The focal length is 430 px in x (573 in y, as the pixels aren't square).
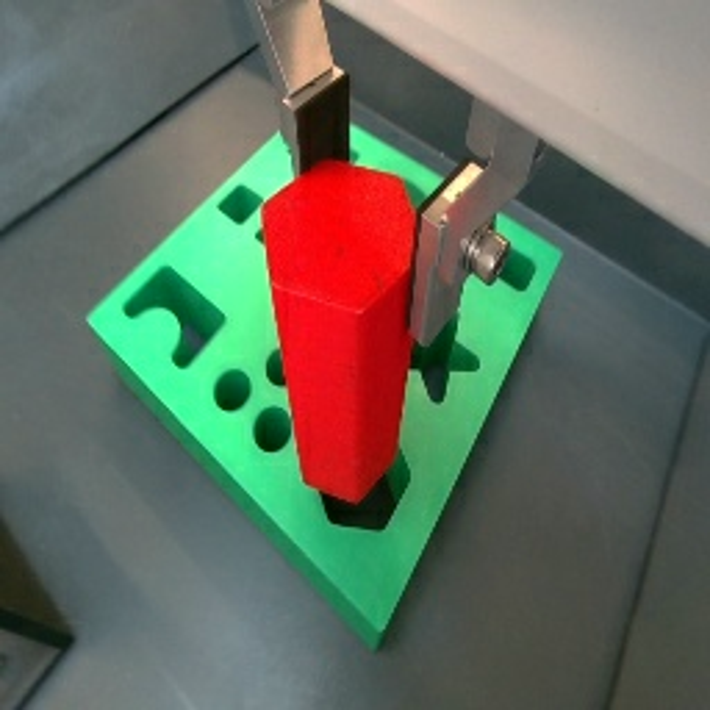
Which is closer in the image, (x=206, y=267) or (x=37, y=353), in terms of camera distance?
(x=206, y=267)

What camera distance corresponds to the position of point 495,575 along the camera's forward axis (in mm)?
253

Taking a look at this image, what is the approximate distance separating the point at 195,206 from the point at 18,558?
24.2 centimetres

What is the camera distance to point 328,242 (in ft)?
0.395

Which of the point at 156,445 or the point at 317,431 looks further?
the point at 156,445

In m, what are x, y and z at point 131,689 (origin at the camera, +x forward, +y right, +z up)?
(0.226, -0.114, -0.132)

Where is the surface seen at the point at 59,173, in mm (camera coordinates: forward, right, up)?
(396, -266, 126)

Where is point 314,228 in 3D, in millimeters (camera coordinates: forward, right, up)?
(123, -9, 27)

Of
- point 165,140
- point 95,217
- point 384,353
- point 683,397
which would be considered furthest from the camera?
point 165,140

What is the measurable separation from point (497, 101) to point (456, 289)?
5.2 centimetres

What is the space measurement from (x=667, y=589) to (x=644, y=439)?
0.083m

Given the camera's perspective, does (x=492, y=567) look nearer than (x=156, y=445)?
Yes

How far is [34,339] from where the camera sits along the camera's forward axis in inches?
12.73

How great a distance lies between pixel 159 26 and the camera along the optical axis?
1.435ft

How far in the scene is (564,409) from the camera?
0.992ft

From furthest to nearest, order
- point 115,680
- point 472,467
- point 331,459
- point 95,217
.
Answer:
point 95,217
point 472,467
point 115,680
point 331,459

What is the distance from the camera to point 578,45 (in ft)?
0.209

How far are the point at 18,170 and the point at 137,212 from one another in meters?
0.105

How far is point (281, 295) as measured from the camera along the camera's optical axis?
0.115 m

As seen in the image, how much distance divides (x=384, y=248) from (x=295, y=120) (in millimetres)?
39

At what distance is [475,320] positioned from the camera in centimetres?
27.3

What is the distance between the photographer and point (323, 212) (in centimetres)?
12.6

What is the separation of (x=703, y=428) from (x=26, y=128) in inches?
21.92
